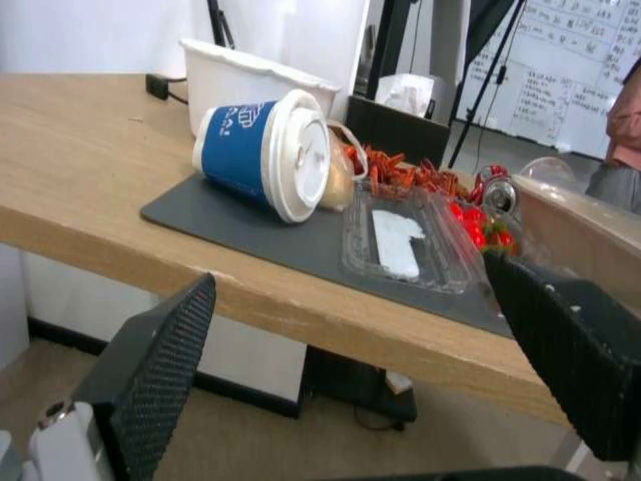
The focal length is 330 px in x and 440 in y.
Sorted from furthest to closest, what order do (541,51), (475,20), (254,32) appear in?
(541,51), (475,20), (254,32)

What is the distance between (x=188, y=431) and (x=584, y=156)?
295.6 centimetres

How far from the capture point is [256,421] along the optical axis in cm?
102.0

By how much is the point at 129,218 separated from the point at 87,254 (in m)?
0.035

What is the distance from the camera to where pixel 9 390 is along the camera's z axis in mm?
904

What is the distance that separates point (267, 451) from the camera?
3.141ft

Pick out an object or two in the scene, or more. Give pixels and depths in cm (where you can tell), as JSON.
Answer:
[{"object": "dark grey mat", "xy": [267, 236], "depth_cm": 26.0}, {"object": "light-wood desk", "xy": [81, 201], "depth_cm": 23.3}, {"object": "clear plastic tray", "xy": [407, 247]}, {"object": "blue paper cup", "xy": [263, 161], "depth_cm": 25.6}]

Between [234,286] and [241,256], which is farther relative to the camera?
[241,256]

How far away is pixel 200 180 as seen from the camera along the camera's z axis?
31.6cm

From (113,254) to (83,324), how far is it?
105.4 centimetres

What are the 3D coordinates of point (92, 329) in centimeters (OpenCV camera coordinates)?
(-73.8, 19.9, 103.2)

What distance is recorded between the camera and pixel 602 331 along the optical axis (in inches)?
2.88

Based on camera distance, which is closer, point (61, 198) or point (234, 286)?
point (234, 286)

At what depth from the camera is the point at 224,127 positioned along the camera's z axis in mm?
286

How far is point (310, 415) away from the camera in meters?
1.088

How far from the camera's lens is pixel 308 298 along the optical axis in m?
0.210

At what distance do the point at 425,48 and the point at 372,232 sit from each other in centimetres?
221.5

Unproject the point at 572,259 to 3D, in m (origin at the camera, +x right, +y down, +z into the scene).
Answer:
(0.229, 0.008, 0.294)
